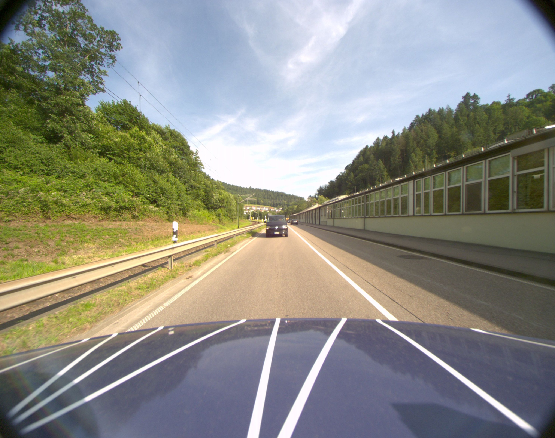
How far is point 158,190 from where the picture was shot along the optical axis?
80.9 ft

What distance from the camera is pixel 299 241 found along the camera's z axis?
1419 cm

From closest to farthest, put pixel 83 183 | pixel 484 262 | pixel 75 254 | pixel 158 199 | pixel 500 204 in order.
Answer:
pixel 484 262 < pixel 500 204 < pixel 75 254 < pixel 83 183 < pixel 158 199

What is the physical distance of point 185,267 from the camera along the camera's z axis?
6.45 meters

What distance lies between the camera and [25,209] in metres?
11.2

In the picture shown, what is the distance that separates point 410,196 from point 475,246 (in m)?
5.26

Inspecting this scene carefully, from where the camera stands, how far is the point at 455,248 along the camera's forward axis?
8849mm

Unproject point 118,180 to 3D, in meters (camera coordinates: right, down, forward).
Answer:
(-16.14, -4.11, 19.62)

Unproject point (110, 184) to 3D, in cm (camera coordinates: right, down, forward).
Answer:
(-1668, -364, 1930)

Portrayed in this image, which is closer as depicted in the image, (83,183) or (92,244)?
(92,244)

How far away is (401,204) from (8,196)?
24537mm

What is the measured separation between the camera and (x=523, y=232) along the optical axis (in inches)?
282

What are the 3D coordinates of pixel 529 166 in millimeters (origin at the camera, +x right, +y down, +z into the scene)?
(9521, -2068, 7405)

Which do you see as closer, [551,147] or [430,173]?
[551,147]

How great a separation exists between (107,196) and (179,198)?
36.1ft

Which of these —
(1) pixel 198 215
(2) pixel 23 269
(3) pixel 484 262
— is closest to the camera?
(3) pixel 484 262

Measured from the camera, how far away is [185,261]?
7321 millimetres

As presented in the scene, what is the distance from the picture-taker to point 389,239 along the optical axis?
1281 cm

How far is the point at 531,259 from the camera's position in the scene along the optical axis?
6366mm

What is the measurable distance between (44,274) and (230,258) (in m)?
7.44

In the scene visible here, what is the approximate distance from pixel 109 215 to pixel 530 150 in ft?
83.2

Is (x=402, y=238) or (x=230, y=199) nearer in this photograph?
(x=402, y=238)

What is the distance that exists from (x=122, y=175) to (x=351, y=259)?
2387 cm
